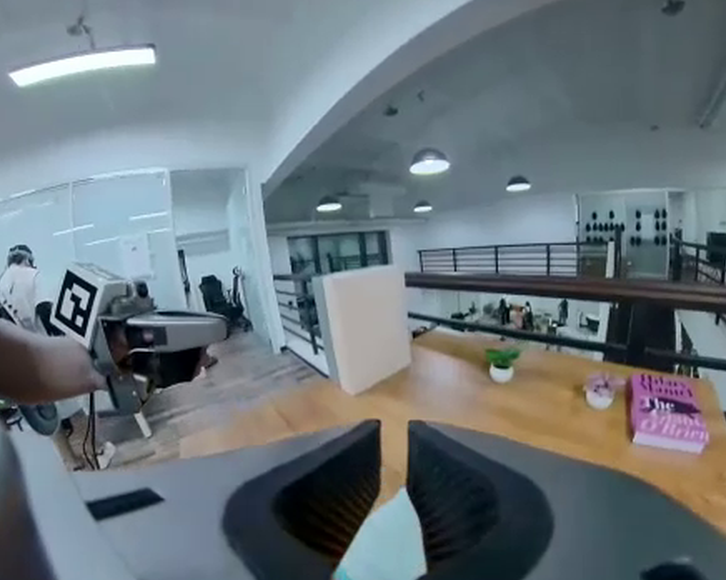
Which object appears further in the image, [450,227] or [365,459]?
[450,227]

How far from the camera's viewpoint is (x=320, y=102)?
5.115 ft

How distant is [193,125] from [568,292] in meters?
3.440

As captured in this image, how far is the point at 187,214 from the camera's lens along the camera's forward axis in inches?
155.93

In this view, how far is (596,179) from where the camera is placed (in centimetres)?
318.0

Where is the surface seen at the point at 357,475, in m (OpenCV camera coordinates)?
(-0.004, 0.071, 0.084)

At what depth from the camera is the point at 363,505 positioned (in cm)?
8.5

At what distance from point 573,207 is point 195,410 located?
254.98 inches

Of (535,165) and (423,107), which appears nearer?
(423,107)

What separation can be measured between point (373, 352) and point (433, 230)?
643.0cm

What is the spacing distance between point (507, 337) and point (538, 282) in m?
0.259

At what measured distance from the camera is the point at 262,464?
6.5 cm

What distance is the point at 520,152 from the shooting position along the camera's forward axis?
4.008 metres

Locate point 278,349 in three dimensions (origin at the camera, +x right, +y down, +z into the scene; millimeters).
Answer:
(-1071, 739, 3121)

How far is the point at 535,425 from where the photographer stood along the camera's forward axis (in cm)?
40.3

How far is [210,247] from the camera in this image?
171.61 inches

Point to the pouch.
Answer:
(387, 560)

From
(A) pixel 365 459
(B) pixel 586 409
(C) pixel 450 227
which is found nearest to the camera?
(A) pixel 365 459
